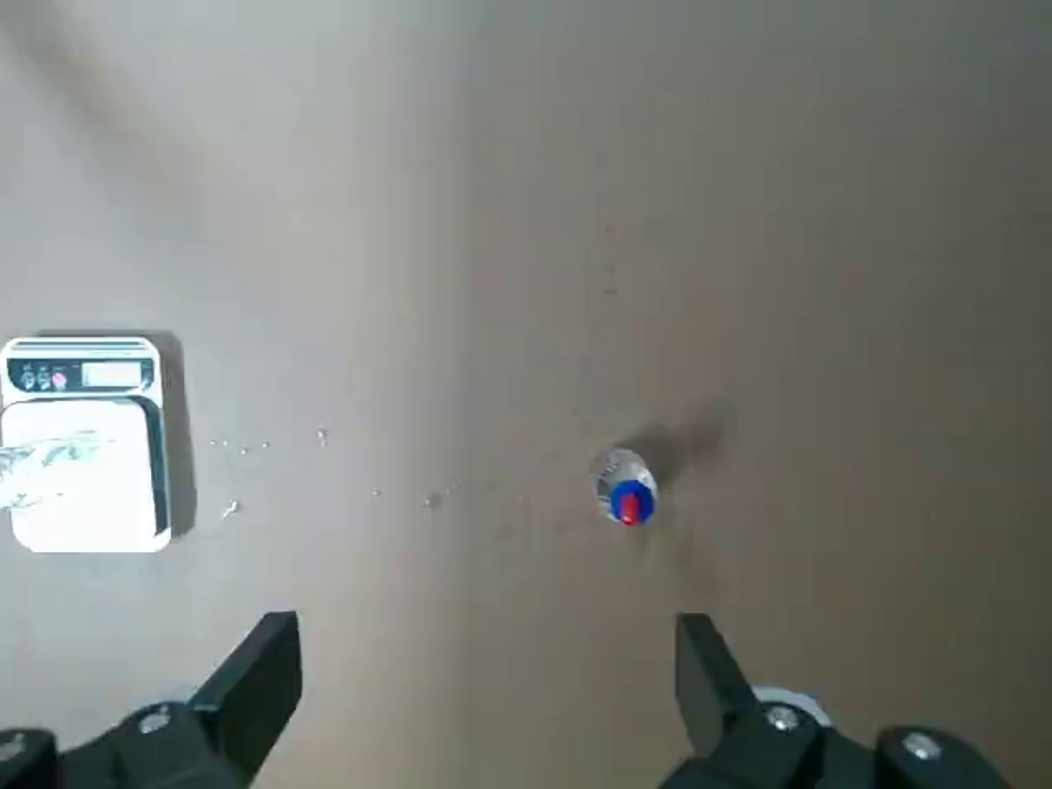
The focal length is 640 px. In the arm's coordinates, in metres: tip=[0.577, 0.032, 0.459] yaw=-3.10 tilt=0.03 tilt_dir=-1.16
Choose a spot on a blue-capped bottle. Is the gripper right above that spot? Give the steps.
Blue-capped bottle: pixel (627, 489)
Going straight down, the gripper lands at: (526, 411)
Offset right in the image ≈ 0.083 m
Offset up in the image ≈ -0.050 m
Image right, in the arm's axes = (cos(yaw), sin(yaw)) = (cos(-3.10), sin(-3.10)) = (-0.999, -0.042)
Image up, in the arm's axes = (-sin(yaw), cos(yaw)) = (0.042, -0.999)
Move = offset right · image right + offset up · image up = 0.083 · (-0.999, -0.042) + (-0.050) · (0.042, -0.999) = (-0.085, 0.046) m
New position = tip + move = (0.577, 0.032) + (-0.085, 0.046) = (0.492, 0.078) m
Length of the move = √((-0.085)² + 0.046²) = 0.097 m
Lined up (within 0.02 m)? 0.097 ≥ 0.02, so no
